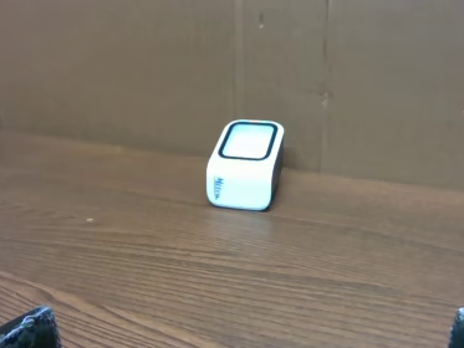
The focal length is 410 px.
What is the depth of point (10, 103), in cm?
90.6
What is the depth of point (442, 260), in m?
0.429
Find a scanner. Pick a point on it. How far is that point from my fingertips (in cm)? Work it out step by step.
Where the fingertips would meet: pixel (250, 330), depth ~ 9.5 cm
Scanner: pixel (246, 165), depth ~ 52.4 cm
Forward = object depth - fingertip depth = 52.4 - 9.5 = 42.9 cm
Right of the fingertips ~ -0.5 cm
Down from the fingertips ~ -5.6 cm
Straight-line distance = sqrt(forward**2 + right**2 + down**2) = sqrt(42.9**2 + (-0.5)**2 + (-5.6)**2) = 43.3 cm
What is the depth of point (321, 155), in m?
0.642
